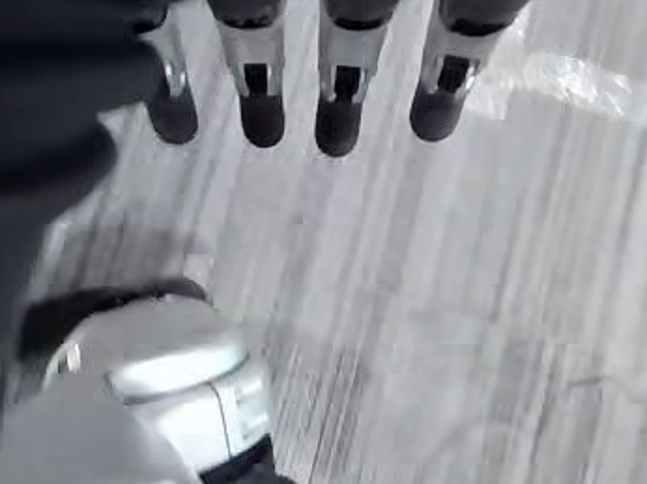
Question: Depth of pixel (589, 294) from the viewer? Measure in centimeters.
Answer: 62.2

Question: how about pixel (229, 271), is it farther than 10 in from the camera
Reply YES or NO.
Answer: YES

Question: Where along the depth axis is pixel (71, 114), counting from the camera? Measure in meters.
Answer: 0.064

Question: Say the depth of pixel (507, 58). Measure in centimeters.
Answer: 60.2

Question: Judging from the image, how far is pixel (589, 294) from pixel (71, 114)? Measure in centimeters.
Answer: 63.3

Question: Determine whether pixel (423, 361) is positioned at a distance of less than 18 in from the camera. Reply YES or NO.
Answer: NO

